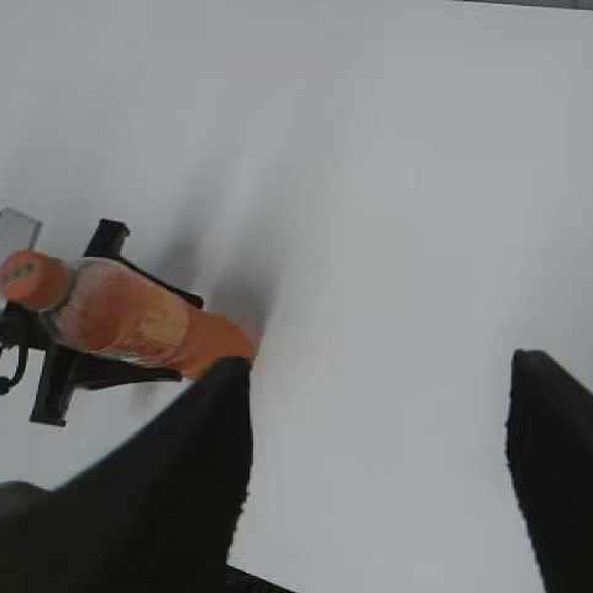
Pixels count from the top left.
How far the fingers are from the orange cap @ (33, 278) in mm?
Answer:
285 millimeters.
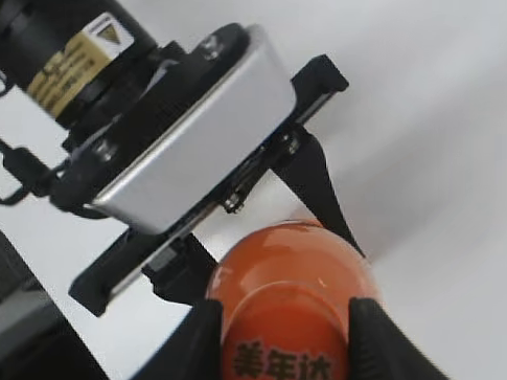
How far the fingers are from the label @ (105, 39) in mm?
Answer:
143 millimeters.
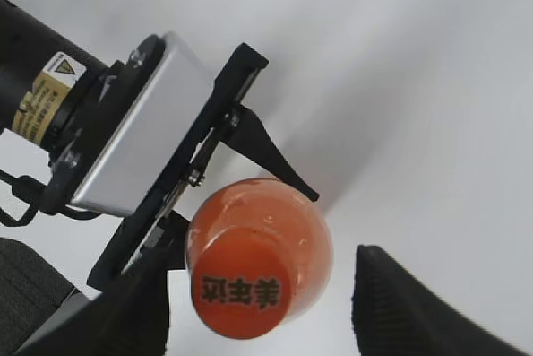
How far the fingers are from the bottle @ (259, 242) in mm?
Answer:
11 millimeters.
